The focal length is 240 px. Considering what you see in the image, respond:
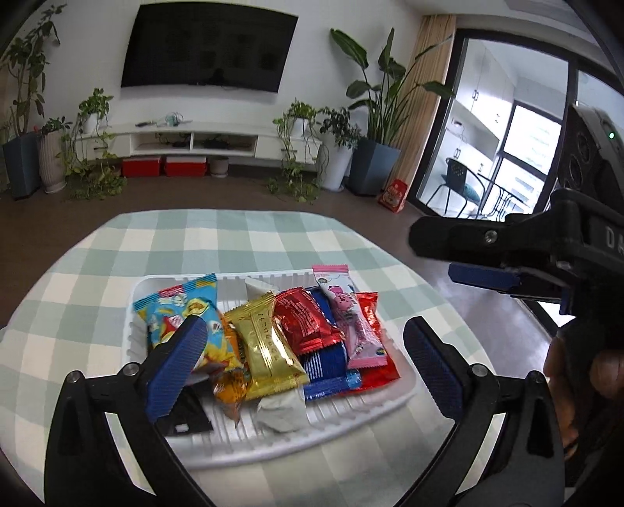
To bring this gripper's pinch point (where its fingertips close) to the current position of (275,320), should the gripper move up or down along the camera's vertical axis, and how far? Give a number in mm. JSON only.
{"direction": "down", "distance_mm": 27}

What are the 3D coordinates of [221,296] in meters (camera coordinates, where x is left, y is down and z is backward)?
(0.096, 0.055, -0.264)

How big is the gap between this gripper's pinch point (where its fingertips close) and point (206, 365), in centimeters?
7.8

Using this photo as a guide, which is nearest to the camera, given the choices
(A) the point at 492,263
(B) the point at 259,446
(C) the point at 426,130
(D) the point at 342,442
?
(A) the point at 492,263

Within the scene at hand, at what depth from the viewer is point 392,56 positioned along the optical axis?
1785 millimetres

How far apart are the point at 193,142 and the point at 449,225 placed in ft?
6.344

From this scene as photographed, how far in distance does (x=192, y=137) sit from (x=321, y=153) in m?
1.078

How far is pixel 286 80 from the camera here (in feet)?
5.549

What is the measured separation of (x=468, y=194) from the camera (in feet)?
7.027

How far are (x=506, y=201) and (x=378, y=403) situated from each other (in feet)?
11.853

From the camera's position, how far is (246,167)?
2.145m

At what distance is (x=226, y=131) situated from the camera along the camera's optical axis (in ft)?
5.085

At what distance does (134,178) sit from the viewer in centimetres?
151.1

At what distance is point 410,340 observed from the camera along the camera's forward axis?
104 millimetres

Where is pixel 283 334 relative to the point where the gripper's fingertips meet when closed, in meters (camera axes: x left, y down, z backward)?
(0.018, 0.037, -0.065)

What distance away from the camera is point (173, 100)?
57.32 inches

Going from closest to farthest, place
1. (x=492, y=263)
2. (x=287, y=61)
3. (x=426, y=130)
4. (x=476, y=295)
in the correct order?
(x=492, y=263) < (x=476, y=295) < (x=287, y=61) < (x=426, y=130)

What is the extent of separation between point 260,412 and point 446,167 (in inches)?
118.41

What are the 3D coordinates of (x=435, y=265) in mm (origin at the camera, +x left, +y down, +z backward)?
(-937, 108, -1539)

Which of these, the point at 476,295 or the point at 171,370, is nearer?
the point at 171,370

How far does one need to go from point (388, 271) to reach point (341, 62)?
2183mm

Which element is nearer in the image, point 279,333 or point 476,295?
point 279,333

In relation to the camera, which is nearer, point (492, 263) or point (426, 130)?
point (492, 263)

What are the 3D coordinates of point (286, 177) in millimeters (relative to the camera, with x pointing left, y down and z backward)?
(142, -590, -1895)

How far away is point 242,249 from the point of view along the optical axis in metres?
0.359

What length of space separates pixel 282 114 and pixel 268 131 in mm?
289

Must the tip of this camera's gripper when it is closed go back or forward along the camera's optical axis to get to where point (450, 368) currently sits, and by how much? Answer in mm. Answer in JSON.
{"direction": "back", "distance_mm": 62}
